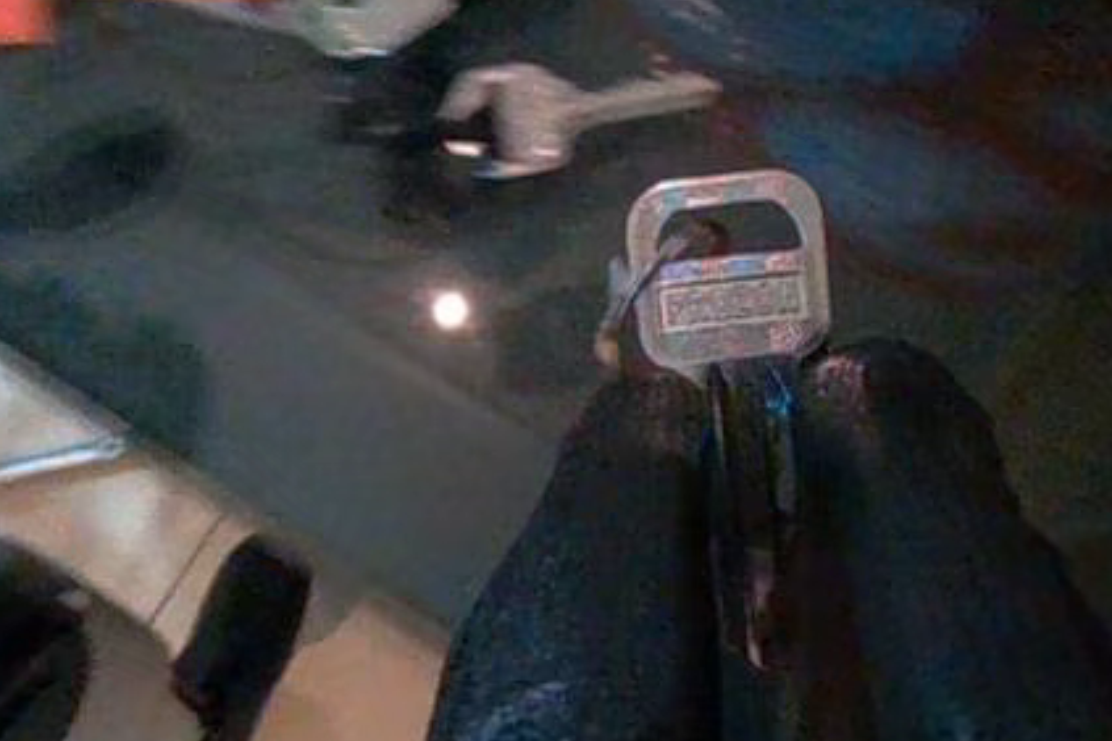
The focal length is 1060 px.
Query: 4.2 centimeters of clearance, enough for the silver key located at (726, 308)?
Result: Yes
